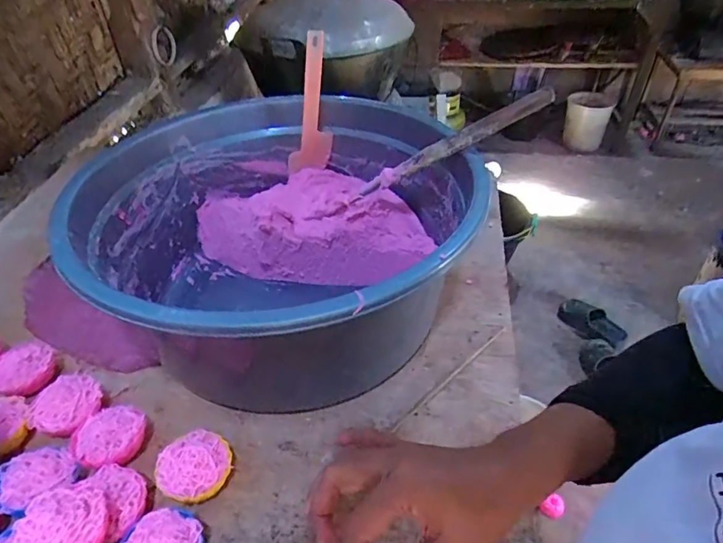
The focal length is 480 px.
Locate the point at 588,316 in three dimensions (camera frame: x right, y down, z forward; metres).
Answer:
(0.756, 0.149, 1.605)

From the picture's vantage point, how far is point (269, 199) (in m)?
0.583

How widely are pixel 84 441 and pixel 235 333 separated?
0.206m

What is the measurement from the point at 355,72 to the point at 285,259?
668 millimetres

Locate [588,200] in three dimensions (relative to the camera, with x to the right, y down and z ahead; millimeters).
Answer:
(968, -301, 2056)

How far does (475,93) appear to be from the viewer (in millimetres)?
2248

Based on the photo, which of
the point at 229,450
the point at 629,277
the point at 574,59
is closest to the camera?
the point at 229,450

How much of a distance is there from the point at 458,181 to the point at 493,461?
11.70 inches

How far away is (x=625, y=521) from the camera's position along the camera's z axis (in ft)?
0.809

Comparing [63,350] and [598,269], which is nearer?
[63,350]

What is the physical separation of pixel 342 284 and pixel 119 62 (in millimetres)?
840

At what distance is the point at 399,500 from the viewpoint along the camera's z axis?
27.4 centimetres

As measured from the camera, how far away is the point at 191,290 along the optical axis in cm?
60.5

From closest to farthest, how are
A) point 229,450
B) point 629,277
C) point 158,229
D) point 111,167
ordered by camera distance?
point 229,450, point 111,167, point 158,229, point 629,277

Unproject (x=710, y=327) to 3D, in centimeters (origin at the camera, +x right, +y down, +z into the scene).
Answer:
(22.6, 3.6, 31.3)

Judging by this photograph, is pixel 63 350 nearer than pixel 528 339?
Yes

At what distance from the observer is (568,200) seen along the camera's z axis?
201.9cm

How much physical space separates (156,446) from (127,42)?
94.9 centimetres

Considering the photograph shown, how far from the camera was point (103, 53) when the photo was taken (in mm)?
1034

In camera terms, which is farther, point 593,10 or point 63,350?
point 593,10

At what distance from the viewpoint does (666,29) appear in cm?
180.4

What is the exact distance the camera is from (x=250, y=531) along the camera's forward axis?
0.393 metres

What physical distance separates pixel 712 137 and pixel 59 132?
2.430 m
